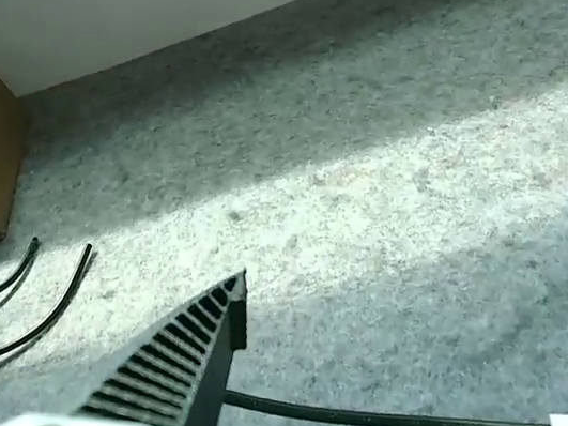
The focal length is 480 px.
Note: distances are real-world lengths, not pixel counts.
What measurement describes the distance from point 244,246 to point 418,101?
143mm

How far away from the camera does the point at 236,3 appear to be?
422 mm

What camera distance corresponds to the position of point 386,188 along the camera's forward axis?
0.27m

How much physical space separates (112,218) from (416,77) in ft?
0.71

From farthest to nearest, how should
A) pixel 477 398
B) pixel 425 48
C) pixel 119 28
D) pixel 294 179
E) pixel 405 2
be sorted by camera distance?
pixel 119 28
pixel 405 2
pixel 425 48
pixel 294 179
pixel 477 398

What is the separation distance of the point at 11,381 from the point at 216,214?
138 millimetres

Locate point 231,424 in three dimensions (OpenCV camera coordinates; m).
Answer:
(-0.022, 0.090, 0.206)

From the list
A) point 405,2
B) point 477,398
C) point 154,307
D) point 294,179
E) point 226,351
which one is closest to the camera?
point 226,351

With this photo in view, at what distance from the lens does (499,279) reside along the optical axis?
0.22 metres

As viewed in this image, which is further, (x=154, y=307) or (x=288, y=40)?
(x=288, y=40)

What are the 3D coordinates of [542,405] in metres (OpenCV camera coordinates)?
(0.096, 0.071, 0.184)

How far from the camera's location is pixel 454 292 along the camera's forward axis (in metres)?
0.22

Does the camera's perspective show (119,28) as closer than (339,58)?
No

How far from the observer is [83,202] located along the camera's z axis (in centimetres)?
32.0

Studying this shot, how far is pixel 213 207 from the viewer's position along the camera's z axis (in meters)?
0.29

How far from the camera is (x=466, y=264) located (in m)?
0.23

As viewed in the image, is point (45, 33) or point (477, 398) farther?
point (45, 33)

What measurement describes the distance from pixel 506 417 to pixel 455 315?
0.04m

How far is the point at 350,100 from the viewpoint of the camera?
1.053 ft

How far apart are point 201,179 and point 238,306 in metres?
0.20

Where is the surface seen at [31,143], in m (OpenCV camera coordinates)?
(-0.203, -0.055, 0.383)

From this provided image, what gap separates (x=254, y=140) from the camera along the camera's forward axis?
319 millimetres

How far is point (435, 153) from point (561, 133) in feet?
0.21
